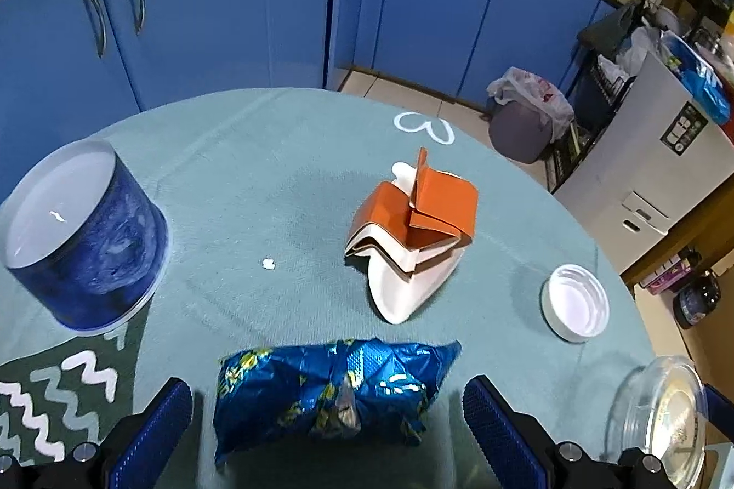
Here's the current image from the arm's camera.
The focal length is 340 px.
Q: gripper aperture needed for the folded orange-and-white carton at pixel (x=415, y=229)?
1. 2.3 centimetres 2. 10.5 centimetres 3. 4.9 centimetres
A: 3
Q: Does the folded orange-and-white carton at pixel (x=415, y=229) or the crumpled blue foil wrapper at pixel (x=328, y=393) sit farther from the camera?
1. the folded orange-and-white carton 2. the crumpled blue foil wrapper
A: 1
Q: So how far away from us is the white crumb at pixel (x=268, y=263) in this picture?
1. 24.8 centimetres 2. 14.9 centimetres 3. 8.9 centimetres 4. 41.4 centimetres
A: 2
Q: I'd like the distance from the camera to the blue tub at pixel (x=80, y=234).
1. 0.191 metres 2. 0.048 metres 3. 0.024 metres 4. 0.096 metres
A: 4
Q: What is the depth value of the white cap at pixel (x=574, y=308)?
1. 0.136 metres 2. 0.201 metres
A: 1
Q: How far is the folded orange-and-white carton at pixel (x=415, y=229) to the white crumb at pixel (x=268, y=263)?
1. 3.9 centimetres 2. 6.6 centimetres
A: 2
